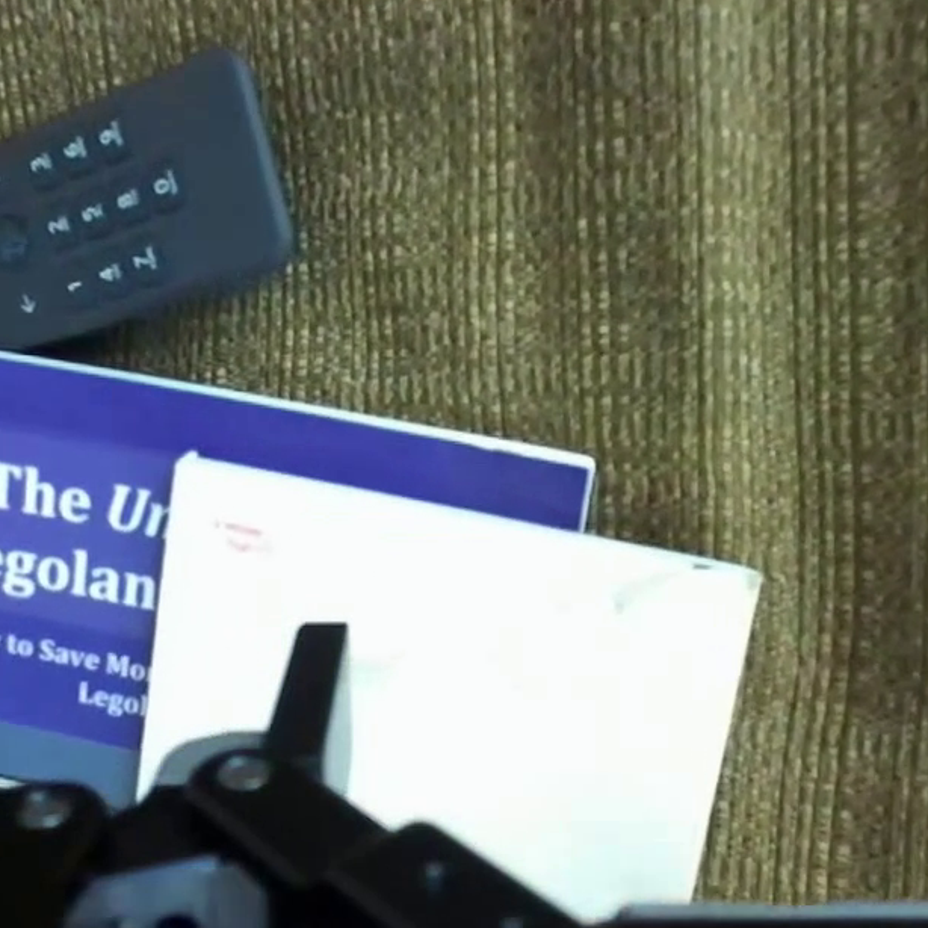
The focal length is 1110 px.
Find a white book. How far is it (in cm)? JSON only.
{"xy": [543, 643], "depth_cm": 23.3}
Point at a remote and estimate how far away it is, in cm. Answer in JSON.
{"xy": [114, 215], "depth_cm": 23.9}
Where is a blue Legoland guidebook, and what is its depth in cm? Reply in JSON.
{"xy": [53, 439], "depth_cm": 25.2}
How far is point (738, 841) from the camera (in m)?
0.232
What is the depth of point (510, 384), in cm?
23.7
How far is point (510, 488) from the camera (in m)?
0.232
